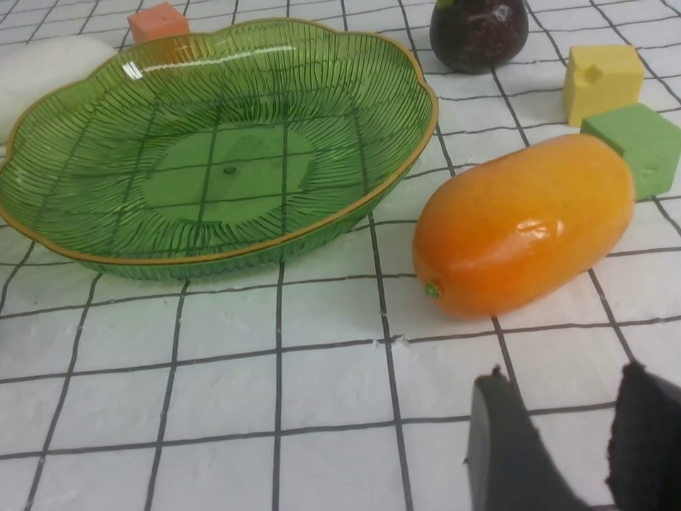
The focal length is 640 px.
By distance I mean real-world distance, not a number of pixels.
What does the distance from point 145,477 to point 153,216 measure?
6.62 inches

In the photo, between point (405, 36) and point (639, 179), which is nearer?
point (639, 179)

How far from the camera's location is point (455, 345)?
0.275m

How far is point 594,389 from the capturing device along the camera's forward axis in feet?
0.829

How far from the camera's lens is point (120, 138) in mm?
427

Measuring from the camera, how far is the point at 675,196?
331mm

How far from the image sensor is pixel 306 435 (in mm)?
250

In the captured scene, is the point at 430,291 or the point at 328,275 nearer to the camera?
the point at 430,291

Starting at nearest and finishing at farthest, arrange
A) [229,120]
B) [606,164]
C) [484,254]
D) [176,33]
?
[484,254] → [606,164] → [229,120] → [176,33]

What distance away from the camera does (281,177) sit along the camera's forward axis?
383 millimetres

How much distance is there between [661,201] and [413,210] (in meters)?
0.122

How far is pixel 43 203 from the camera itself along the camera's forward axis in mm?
366

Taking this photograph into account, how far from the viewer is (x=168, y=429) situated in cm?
25.9

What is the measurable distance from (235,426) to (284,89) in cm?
26.6

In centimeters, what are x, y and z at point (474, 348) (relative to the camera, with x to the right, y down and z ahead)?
(5.7, 3.9, 27.3)

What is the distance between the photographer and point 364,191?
1.188 ft

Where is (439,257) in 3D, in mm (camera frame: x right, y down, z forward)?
(39, 1, 256)

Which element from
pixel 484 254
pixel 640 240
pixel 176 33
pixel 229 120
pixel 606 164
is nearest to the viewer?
pixel 484 254

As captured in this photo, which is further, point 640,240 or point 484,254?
point 640,240

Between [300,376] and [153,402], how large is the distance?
6.3 centimetres

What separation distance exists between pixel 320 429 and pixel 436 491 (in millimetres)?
50

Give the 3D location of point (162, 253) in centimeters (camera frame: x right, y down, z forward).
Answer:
(-9.6, -0.1, 34.3)

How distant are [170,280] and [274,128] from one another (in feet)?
0.484
